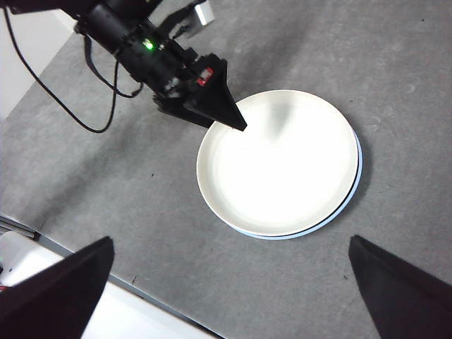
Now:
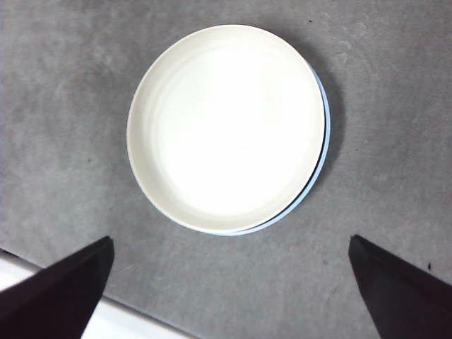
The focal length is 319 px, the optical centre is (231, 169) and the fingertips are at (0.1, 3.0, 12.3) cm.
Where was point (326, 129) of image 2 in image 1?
[357, 172]
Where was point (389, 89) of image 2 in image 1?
[408, 153]
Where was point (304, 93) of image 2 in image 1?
[342, 146]
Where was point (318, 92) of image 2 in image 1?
[354, 146]
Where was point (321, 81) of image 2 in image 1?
[358, 139]
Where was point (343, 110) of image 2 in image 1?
[371, 162]
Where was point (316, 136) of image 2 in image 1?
[347, 177]
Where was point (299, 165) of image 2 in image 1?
[331, 195]
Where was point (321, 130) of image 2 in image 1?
[352, 173]
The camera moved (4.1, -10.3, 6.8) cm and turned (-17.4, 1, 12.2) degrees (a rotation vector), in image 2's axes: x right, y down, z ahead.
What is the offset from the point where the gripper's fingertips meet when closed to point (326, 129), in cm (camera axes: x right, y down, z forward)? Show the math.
Same point in image 1: (357, 172)
Lens distortion: small
Corrected for the turn = (357, 172) rotated by (17.4, -1, -12.2) degrees = (345, 45)
Parallax in y = 45 - 129 = -84 px
Pixels from centre = 45 - 169 = -124 px
Depth = (focal length × move down - pixels from centre × move ahead) / parallax = (319 × (-10.3) - (-124) × 6.8) / (-84) = (-3285.7 - (-843.2)) / (-84) = -2442.5 / (-84) = 29.1 cm
Right of the camera = (x - centre x) × depth / focal length = (326 - 231) × 29.1 / 319 = 8.7 cm
Down from the camera = (y - centre y) × depth / focal length = (129 - 169) × 29.1 / 319 = -3.6 cm
Offset = (right, down, depth) - fingertips = (8.7, -3.6, 29.1) - (0.1, 3.0, 12.3) = (8.6, -6.6, 16.8) cm
Between the fingers? no
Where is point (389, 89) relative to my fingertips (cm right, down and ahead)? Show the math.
Same point in image 1: (408, 153)
Lens distortion: small
Corrected for the turn = (408, 153) rotated by (17.4, -1, -12.2) degrees = (396, 12)
Parallax in y = 12 - 89 = -77 px
Pixels from centre = 12 - 169 = -157 px
Depth = (focal length × move down - pixels from centre × move ahead) / parallax = (319 × (-10.3) - (-157) × 6.8) / (-77) = (-3285.7 - (-1067.6)) / (-77) = -2218.1 / (-77) = 28.8 cm
Right of the camera = (x - centre x) × depth / focal length = (389 - 231) × 28.8 / 319 = 14.3 cm
Down from the camera = (y - centre y) × depth / focal length = (89 - 169) × 28.8 / 319 = -7.2 cm
Offset = (right, down, depth) - fingertips = (14.3, -7.2, 28.8) - (0.1, 3.0, 12.3) = (14.2, -10.2, 16.5) cm
Between the fingers? no
